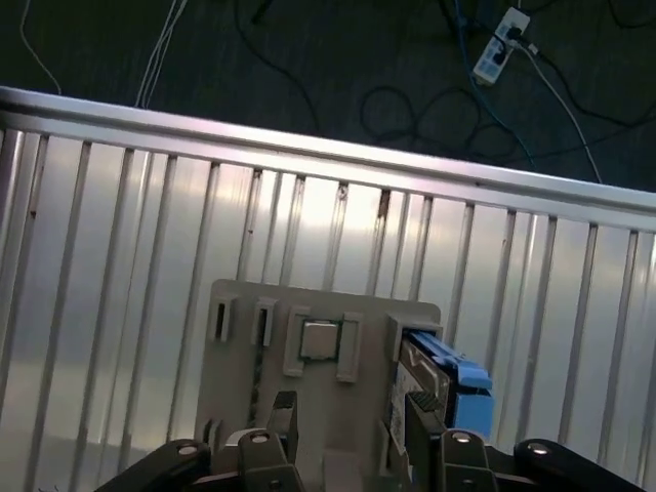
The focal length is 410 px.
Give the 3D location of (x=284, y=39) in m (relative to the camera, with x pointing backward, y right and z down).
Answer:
(-1.221, -0.127, -0.644)

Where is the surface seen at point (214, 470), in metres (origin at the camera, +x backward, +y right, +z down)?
(-0.107, -0.030, 0.058)

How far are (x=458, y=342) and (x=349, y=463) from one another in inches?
5.71

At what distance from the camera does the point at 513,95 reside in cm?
123.3

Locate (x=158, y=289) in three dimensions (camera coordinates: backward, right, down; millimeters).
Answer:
(-370, -153, 34)

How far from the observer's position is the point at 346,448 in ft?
1.187

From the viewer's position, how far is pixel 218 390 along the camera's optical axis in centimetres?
36.1

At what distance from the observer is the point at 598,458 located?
37.6cm

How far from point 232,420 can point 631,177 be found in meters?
1.406

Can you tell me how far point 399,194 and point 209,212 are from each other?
0.177m

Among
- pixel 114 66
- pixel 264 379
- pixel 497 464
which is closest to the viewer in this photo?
pixel 497 464

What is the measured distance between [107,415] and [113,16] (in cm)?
129.8

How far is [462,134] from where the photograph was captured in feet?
4.022

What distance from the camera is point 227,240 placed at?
373mm

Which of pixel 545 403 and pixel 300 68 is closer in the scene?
pixel 545 403

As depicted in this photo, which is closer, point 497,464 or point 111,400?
point 497,464

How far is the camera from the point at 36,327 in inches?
14.41

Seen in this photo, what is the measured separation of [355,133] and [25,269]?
3.260ft

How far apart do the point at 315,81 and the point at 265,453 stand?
125.1 centimetres

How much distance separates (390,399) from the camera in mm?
354

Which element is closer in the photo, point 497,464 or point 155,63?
point 497,464

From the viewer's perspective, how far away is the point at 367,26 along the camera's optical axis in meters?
1.228

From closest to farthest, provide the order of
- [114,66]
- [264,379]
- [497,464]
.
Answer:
[497,464], [264,379], [114,66]
